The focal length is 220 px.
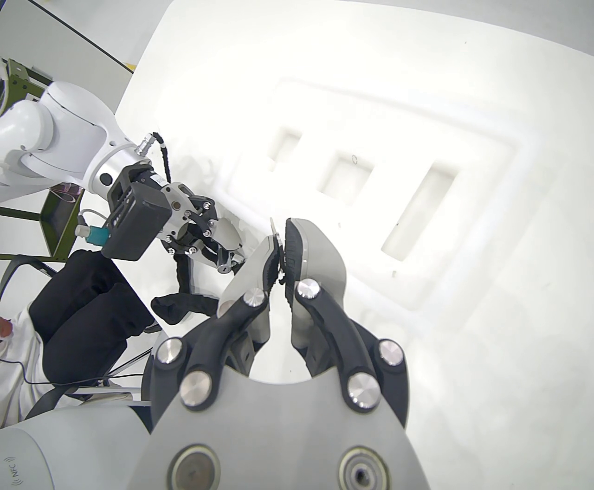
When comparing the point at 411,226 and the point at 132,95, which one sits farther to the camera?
the point at 132,95

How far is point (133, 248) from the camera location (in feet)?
0.653

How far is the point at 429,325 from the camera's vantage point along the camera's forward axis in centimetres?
19.2

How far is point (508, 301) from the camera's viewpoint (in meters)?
0.194

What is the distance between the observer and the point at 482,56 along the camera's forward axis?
0.216m

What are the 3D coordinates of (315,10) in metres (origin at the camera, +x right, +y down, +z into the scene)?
(0.045, -0.347, 0.315)

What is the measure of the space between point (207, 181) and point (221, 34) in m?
0.293

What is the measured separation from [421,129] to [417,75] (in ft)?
0.303

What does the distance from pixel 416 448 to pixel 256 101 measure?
496 mm

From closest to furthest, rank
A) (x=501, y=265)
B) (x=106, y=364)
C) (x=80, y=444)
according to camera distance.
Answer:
(x=501, y=265), (x=80, y=444), (x=106, y=364)

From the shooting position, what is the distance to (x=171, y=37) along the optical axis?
0.469 meters

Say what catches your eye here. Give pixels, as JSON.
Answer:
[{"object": "key", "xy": [274, 230]}]

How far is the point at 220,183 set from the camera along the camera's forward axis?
309 millimetres

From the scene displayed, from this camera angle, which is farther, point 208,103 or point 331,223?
point 208,103

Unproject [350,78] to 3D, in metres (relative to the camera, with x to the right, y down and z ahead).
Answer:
(0.084, -0.210, 0.282)

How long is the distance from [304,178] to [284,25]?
0.933ft

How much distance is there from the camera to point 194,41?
432mm

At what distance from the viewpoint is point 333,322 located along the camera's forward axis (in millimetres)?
74
